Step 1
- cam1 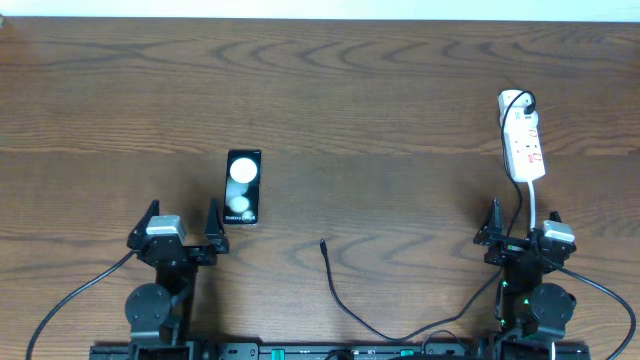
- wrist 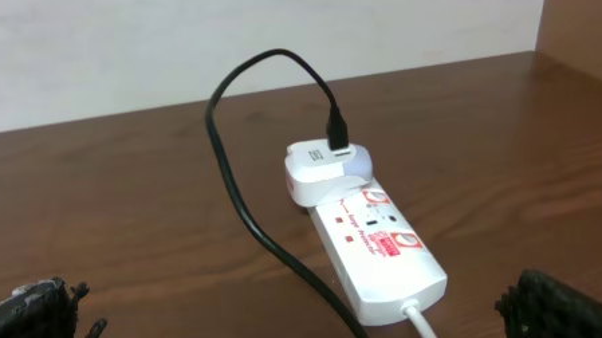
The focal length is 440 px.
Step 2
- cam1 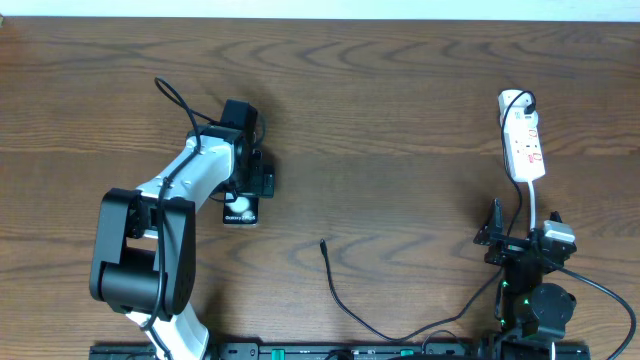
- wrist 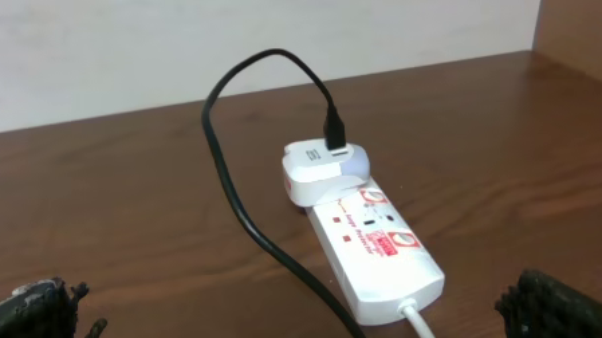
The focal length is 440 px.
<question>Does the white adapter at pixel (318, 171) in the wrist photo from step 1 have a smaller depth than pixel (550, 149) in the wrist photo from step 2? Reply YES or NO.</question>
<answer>YES</answer>
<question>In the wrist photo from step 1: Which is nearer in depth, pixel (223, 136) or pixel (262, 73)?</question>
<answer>pixel (223, 136)</answer>
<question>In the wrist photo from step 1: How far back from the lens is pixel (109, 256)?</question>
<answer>about 0.351 metres</answer>
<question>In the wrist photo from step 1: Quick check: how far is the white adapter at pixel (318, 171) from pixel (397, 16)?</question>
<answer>about 0.374 metres</answer>
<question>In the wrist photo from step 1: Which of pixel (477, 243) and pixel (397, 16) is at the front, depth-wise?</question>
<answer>pixel (477, 243)</answer>
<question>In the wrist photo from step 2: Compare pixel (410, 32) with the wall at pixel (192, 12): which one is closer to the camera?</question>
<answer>the wall at pixel (192, 12)</answer>
